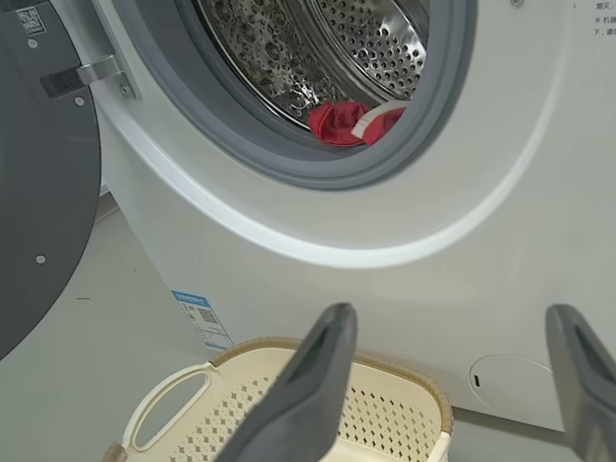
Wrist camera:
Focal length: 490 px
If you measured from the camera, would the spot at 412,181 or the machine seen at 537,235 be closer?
the machine seen at 537,235
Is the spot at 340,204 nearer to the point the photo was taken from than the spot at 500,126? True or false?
false
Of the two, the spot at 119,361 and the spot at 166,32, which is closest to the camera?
the spot at 166,32
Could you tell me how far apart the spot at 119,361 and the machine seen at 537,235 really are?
0.68 metres
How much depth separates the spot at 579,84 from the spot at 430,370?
0.20 metres
